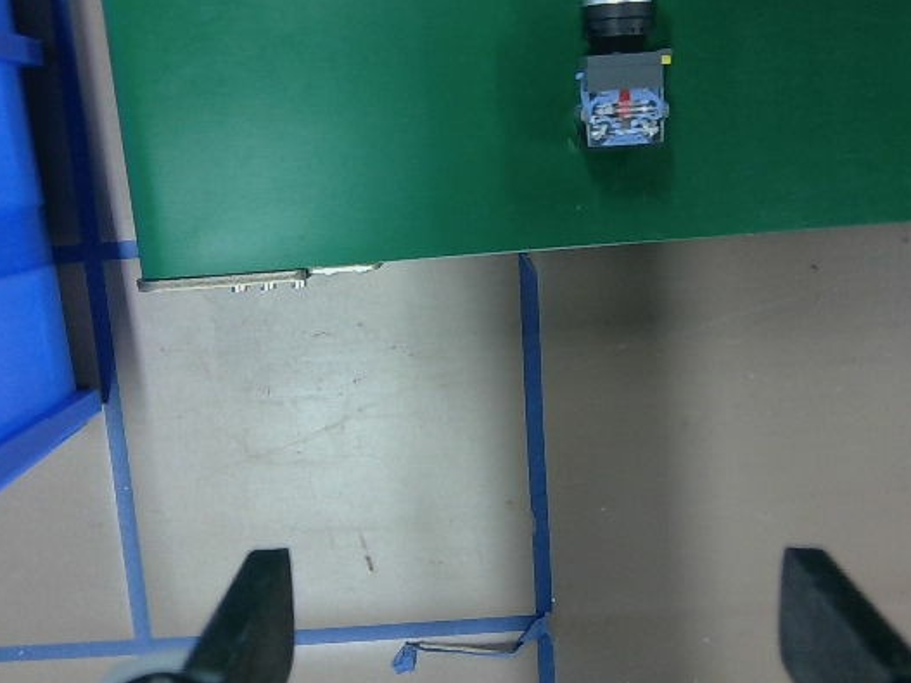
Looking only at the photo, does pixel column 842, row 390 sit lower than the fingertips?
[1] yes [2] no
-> 2
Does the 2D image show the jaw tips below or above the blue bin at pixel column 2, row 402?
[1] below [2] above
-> 1
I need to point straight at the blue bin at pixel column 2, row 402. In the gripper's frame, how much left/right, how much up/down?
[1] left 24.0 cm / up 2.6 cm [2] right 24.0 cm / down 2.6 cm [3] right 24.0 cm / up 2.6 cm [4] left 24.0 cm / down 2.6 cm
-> 4
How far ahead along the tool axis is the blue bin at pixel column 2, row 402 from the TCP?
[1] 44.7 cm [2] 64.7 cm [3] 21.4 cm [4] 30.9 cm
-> 3
